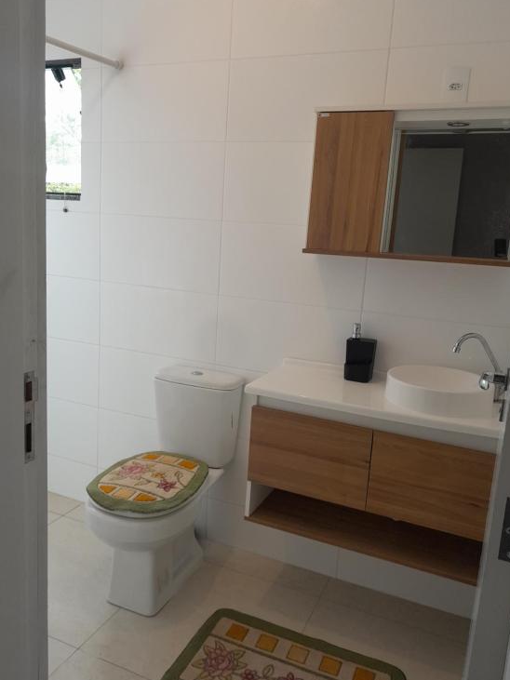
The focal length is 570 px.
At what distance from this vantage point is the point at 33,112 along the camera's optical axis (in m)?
0.59

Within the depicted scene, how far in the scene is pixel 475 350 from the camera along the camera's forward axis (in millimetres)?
2024

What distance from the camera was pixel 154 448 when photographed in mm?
2630

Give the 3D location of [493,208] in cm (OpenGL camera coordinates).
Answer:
(79, 43, -187)

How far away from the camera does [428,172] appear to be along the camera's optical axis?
6.34 feet

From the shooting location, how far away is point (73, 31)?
2.50m

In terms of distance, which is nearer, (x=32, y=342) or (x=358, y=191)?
(x=32, y=342)

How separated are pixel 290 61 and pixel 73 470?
2.15 m

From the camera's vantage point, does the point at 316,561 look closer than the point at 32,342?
No

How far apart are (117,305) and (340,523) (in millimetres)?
1365

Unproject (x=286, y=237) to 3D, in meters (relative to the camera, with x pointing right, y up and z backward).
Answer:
(0.12, 0.40, -2.23)

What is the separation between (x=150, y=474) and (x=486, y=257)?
141 cm

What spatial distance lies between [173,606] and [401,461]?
102 cm

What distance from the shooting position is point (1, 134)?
535 mm

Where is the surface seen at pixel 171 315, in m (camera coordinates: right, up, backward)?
(-0.37, 0.11, -2.50)

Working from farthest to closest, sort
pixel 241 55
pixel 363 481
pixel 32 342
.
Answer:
1. pixel 241 55
2. pixel 363 481
3. pixel 32 342

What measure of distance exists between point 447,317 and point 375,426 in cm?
51

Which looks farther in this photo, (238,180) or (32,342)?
(238,180)

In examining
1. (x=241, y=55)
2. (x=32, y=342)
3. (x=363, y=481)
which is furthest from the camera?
(x=241, y=55)

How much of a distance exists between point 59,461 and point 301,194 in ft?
6.02

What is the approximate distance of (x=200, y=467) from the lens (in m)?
2.22

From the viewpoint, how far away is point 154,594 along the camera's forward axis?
2.05 m

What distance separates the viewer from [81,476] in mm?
2868
